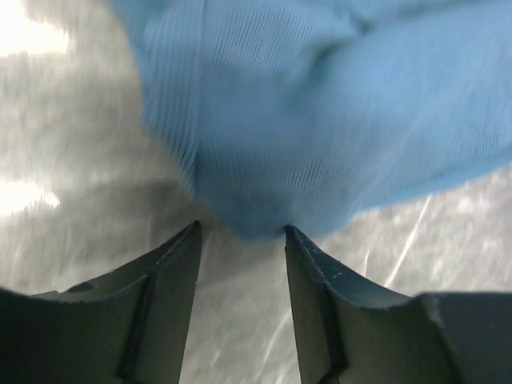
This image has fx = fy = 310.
> Under 3 centimetres from my fingertips to the teal cloth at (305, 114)? Return JSON.
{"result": false}
